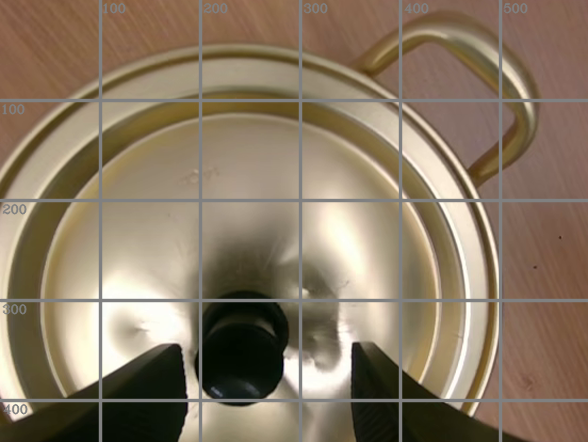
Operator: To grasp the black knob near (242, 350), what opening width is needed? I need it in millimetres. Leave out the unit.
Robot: 22
